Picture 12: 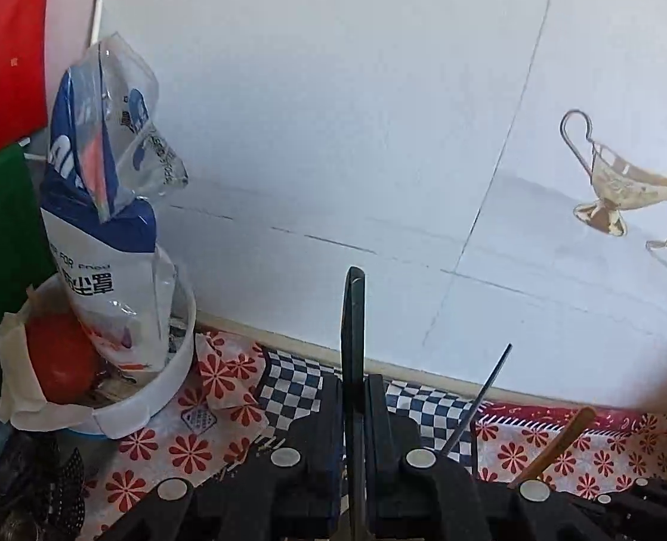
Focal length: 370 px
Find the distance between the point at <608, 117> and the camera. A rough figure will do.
Maybe 18 cm.
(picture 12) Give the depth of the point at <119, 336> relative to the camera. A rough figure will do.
I'd estimate 23 cm.
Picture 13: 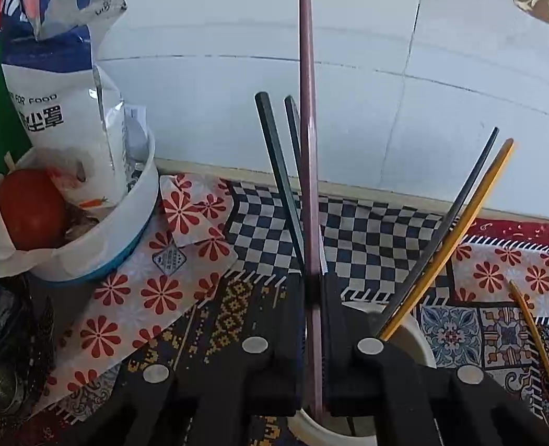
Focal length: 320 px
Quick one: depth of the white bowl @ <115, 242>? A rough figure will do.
The depth is 24 cm.
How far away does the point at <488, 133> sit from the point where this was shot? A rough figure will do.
That's 23 cm.
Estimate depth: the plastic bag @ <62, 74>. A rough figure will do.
Roughly 15 cm.
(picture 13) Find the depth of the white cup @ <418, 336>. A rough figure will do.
17 cm.
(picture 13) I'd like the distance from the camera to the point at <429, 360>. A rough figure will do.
About 16 cm from the camera.
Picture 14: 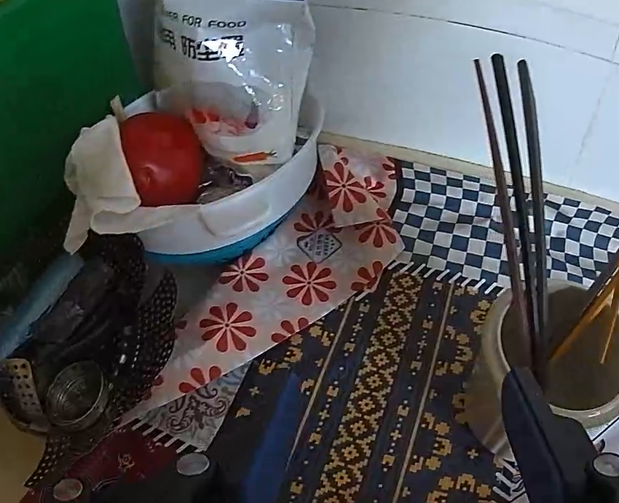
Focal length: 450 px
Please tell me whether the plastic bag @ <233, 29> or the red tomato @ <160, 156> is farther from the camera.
the red tomato
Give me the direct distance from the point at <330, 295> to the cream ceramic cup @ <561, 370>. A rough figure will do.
Roughly 18 cm.
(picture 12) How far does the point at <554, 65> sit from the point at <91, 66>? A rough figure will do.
I get 28 cm.
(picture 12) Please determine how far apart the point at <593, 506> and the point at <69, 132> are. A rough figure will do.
They're about 32 cm apart.
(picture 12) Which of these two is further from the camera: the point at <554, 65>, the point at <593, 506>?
My answer is the point at <554, 65>.
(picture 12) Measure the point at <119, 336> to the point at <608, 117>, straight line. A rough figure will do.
Best guess: 38 cm.
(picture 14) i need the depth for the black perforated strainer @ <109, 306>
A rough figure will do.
I'd estimate 30 cm.
